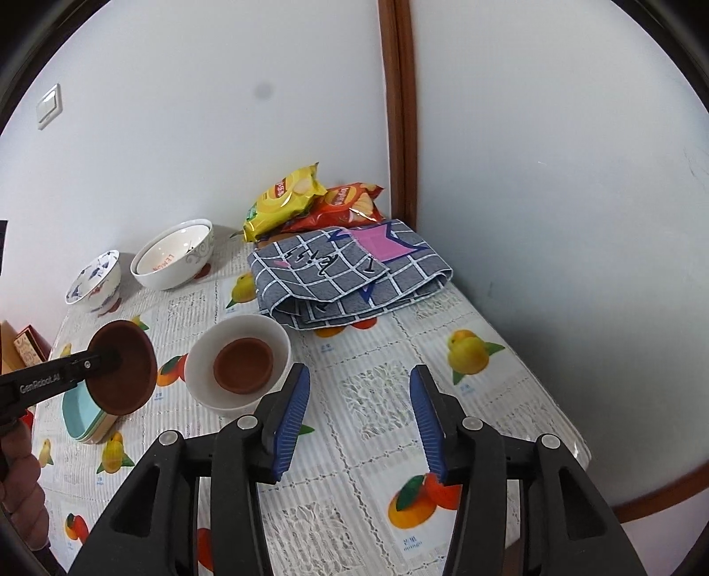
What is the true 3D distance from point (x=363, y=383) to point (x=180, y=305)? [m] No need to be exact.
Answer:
0.34 m or so.
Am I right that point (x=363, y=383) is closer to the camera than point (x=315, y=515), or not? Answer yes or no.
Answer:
No
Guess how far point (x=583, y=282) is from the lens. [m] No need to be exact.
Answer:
It's about 0.28 m away.
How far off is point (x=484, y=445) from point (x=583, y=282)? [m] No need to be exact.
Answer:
About 0.35 m, straight-line.
